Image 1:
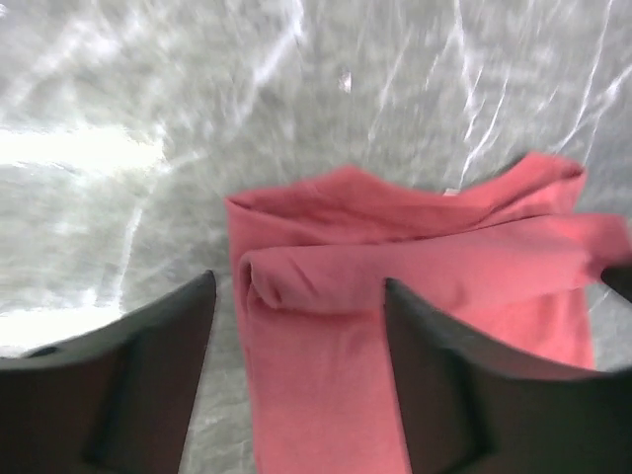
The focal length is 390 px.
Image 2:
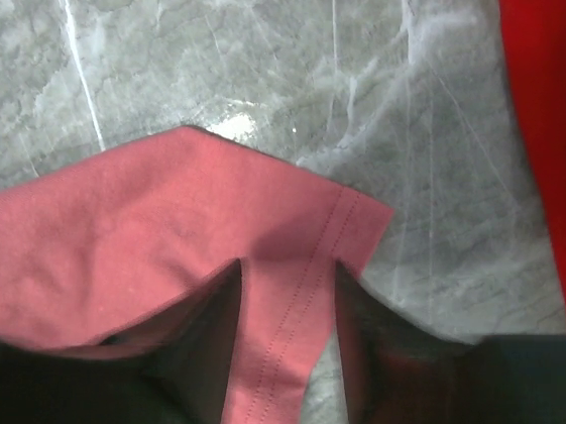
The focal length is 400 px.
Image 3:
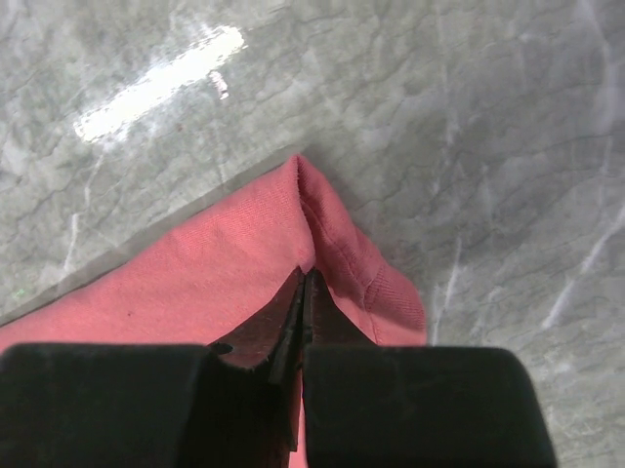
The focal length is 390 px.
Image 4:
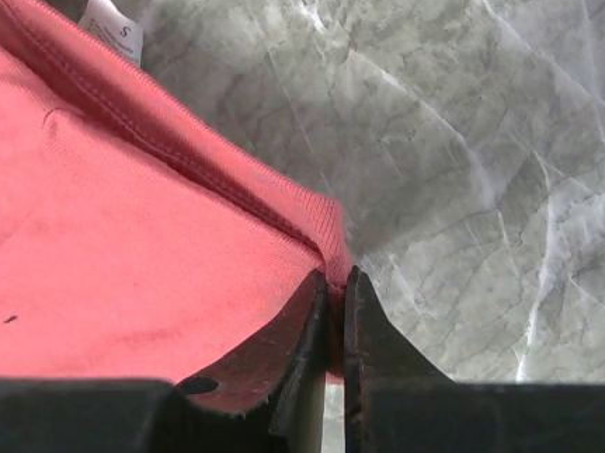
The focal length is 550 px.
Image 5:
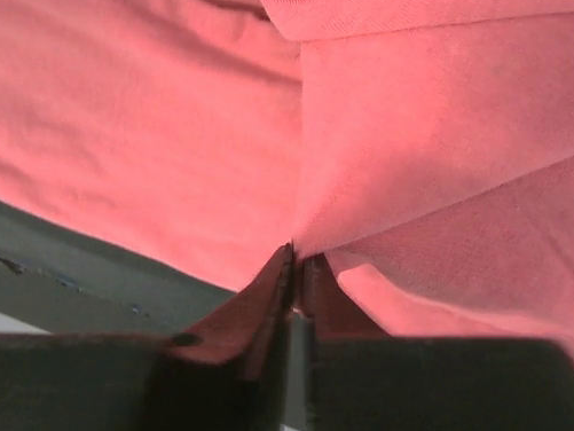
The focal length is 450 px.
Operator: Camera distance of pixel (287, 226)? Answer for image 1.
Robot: 8.6 inches
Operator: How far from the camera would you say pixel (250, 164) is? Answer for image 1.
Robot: 8.7 inches
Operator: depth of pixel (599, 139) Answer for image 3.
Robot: 4.7 inches
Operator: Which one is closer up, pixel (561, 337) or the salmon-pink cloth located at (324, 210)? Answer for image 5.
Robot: the salmon-pink cloth located at (324, 210)
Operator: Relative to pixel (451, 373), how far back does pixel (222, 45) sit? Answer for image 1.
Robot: 5.3 inches
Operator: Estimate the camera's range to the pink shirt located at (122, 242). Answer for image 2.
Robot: 6.5 inches
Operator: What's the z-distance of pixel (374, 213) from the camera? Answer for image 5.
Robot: 5.5 inches
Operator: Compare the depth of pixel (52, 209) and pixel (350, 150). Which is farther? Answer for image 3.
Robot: pixel (52, 209)
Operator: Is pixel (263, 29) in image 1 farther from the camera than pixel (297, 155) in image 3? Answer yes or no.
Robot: yes
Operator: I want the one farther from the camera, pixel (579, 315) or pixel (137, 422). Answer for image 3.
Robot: pixel (579, 315)
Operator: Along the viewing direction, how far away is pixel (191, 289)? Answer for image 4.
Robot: 6.8 inches
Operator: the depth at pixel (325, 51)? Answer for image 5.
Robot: 5.5 inches
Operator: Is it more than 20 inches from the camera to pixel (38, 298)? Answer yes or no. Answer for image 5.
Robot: no
